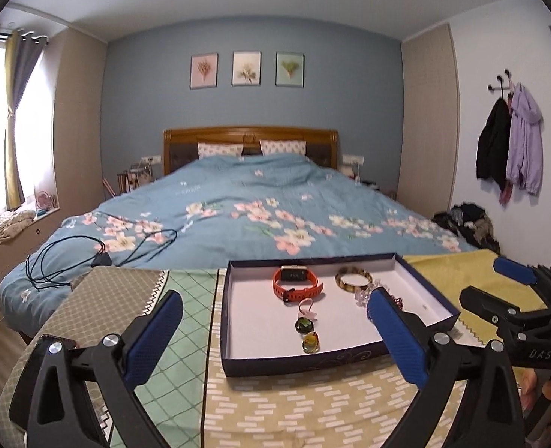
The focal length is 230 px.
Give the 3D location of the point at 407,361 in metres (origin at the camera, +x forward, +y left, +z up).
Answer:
(0.065, -0.049, -0.052)

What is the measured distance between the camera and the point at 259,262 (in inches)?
14.00

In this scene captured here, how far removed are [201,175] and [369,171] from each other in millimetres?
1840

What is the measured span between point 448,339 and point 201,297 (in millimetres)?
305

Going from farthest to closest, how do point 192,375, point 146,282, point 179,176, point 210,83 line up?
1. point 210,83
2. point 179,176
3. point 146,282
4. point 192,375

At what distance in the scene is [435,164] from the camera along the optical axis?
181.4 centimetres

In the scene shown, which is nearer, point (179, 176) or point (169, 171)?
point (179, 176)

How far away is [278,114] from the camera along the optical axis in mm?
2184

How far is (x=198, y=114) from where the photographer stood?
2119mm

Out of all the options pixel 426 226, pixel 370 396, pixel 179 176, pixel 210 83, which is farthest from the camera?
pixel 210 83

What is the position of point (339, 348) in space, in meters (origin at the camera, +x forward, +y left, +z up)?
(0.226, -0.072, -0.140)

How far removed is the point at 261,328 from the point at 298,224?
1.801ft

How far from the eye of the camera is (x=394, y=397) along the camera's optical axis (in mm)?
154

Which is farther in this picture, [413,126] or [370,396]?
[413,126]

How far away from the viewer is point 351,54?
197.4 centimetres

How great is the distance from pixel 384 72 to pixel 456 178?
1.49 meters

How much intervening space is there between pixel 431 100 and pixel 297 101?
56.68 inches

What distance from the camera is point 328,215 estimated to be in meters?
0.99

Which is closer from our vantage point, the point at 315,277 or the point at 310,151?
the point at 315,277

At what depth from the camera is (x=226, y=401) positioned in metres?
0.16

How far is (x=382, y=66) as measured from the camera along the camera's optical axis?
6.641 feet

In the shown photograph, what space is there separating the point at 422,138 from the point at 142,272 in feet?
8.53

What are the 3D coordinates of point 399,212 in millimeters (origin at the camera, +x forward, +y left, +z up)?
(1047, -623, 59)
